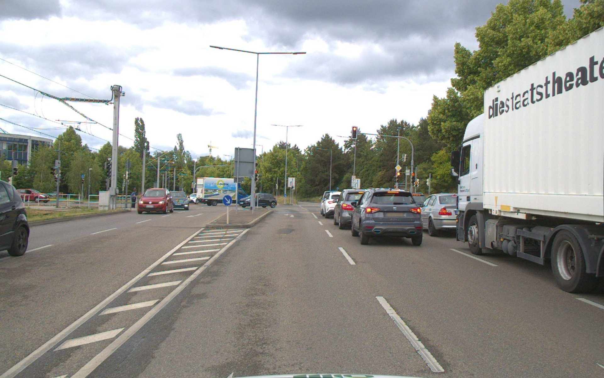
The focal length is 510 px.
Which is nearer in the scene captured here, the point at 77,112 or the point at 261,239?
the point at 261,239

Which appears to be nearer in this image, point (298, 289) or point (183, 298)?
point (183, 298)

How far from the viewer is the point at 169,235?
54.3 ft

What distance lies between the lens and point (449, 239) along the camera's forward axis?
53.3ft

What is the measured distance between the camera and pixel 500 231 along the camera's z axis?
11008 mm

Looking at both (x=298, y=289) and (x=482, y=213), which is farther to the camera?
(x=482, y=213)

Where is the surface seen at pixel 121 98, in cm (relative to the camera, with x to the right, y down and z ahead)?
(-1270, -572, 3477)

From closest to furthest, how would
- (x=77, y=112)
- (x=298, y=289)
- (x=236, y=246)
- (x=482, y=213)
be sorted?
(x=298, y=289) → (x=482, y=213) → (x=236, y=246) → (x=77, y=112)

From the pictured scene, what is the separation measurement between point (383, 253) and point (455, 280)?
3668 millimetres

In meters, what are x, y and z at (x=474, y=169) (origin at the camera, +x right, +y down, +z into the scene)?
(4.08, -0.37, 12.38)

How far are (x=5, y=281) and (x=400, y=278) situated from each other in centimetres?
645

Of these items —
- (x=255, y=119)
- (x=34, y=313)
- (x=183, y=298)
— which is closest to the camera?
(x=34, y=313)

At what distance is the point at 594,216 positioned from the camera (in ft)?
24.1

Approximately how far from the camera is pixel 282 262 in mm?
10633

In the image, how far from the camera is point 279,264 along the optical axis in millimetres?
10321

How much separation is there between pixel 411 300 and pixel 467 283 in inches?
72.2

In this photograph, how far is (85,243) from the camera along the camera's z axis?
13720 millimetres

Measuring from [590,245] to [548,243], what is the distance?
4.55ft

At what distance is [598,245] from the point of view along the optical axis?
7.37 metres

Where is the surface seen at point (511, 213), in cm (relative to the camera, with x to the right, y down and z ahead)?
(414, 54, 1024)

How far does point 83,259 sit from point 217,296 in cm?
468

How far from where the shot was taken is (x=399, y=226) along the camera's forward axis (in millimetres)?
13583

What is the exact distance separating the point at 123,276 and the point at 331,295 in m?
3.76
